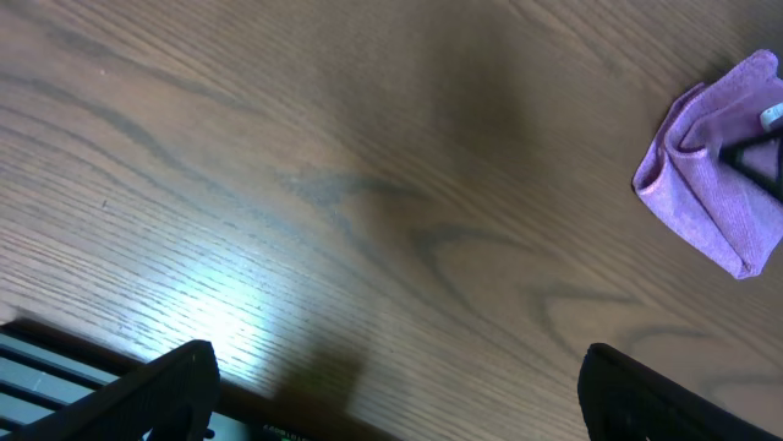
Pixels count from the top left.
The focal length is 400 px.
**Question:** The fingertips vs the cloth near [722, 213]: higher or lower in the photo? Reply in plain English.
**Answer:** In the photo, the fingertips appear lower than the cloth near [722, 213].

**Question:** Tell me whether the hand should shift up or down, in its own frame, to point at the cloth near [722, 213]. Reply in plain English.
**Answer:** It's down in the gripper's frame.

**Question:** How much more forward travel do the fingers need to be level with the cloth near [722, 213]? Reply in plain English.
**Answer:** 9.9 inches.

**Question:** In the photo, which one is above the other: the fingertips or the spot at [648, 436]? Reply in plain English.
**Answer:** In the photo, the fingertips are above the spot at [648, 436].

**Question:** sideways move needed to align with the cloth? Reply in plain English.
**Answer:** Maybe 11.7 inches to the right.

